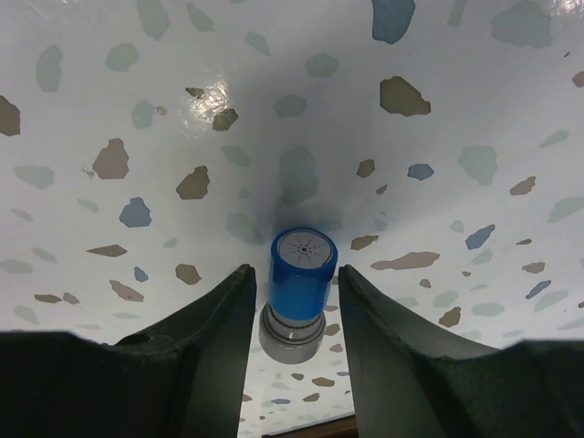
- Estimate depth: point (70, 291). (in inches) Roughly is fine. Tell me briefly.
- Roughly 7 inches.
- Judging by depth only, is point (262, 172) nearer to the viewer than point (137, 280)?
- yes
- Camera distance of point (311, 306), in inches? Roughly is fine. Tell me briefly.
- Point (311, 306) sits about 6 inches away.
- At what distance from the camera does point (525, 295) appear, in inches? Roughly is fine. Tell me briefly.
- About 7 inches.
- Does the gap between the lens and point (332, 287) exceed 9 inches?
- no
